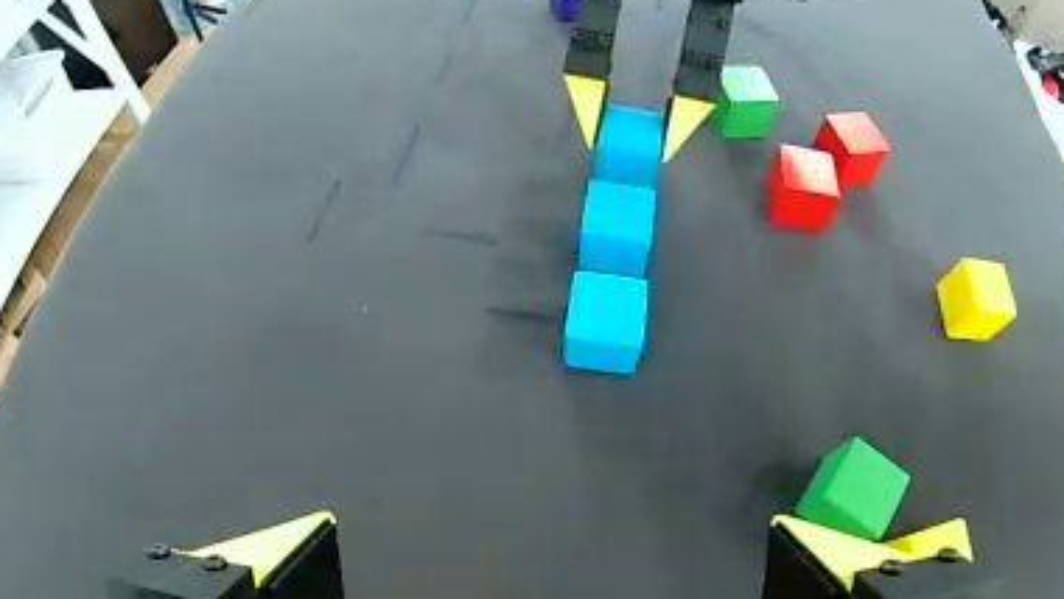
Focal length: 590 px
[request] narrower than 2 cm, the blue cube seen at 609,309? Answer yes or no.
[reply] No.
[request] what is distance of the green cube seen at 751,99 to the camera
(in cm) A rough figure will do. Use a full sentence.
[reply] The distance from the camera to the green cube seen at 751,99 is 29 cm.
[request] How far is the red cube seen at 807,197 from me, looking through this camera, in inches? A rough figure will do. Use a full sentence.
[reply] The depth of the red cube seen at 807,197 is 10 in.
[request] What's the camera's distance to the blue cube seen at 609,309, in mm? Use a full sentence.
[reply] The estimated depth of the blue cube seen at 609,309 from the camera is 228 mm.
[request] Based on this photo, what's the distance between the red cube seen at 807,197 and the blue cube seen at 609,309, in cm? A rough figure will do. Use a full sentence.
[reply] The Euclidean distance from the red cube seen at 807,197 to the blue cube seen at 609,309 measures 12 cm.
